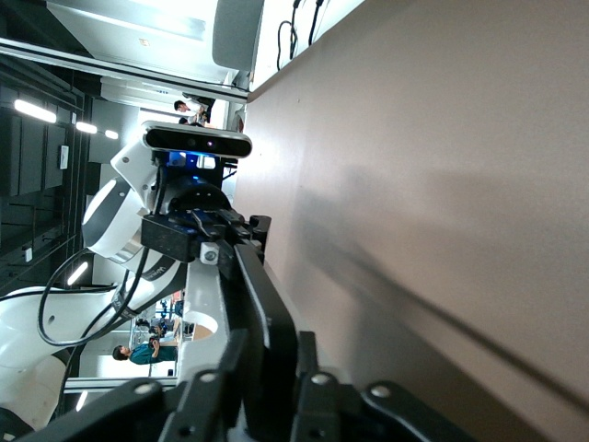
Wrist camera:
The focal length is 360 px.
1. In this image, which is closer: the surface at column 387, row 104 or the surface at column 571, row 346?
the surface at column 571, row 346
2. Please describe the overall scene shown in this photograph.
The photograph, which appears turned on its side, shows a white robot arm with a black gripper beside a broad, plain brownish surface. Behind the arm is an indoor space with bright ceiling lights, glass or framed partitions and a few people in the background.
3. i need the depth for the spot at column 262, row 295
6 inches
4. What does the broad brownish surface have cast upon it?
Dark shadows are cast on the broad brownish surface.
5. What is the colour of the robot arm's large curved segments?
Mostly white
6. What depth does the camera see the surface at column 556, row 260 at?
7 inches
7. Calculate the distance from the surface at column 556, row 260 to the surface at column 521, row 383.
3 inches
